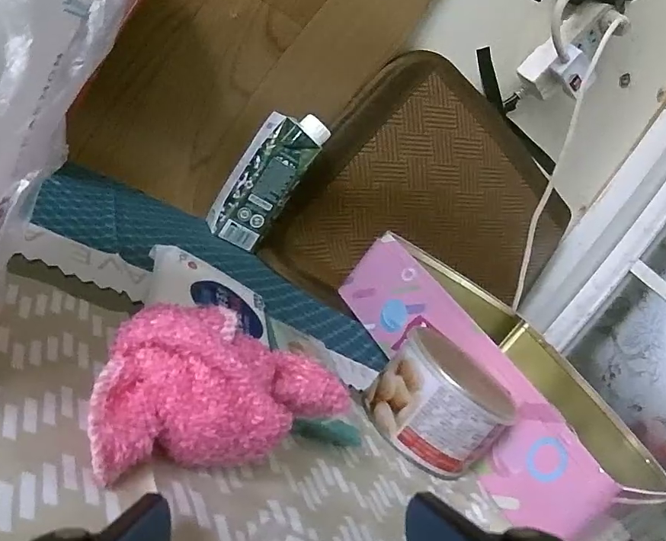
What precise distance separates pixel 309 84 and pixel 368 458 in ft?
1.18

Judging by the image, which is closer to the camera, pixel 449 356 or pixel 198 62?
pixel 449 356

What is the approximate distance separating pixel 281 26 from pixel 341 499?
0.40m

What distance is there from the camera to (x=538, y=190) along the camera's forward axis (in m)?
0.65

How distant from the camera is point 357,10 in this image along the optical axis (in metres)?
0.48

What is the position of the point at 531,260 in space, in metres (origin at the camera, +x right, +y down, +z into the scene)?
(0.252, -0.018, 0.693)

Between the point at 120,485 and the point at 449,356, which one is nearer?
the point at 120,485

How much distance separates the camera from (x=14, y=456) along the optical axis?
139mm

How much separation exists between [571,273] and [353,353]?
1.580 ft

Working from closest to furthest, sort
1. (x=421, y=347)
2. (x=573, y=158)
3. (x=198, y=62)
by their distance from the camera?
(x=421, y=347) < (x=198, y=62) < (x=573, y=158)

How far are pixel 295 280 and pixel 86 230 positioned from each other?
0.21m

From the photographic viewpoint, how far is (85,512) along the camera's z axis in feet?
0.46

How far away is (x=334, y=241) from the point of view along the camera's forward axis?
575 mm

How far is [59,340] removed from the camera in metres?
0.20

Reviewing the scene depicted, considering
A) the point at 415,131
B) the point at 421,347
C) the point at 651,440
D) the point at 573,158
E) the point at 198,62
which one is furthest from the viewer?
the point at 573,158

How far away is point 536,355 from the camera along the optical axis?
0.66m

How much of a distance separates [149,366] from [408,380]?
0.581 feet

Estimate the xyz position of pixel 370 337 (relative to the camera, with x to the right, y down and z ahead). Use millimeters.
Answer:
(31, 54, 459)

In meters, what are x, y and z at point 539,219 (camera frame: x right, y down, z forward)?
(0.253, -0.069, 0.667)

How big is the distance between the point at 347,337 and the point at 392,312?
50 millimetres

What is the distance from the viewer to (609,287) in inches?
29.03

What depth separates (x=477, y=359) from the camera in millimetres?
380

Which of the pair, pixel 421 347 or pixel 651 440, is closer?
pixel 421 347
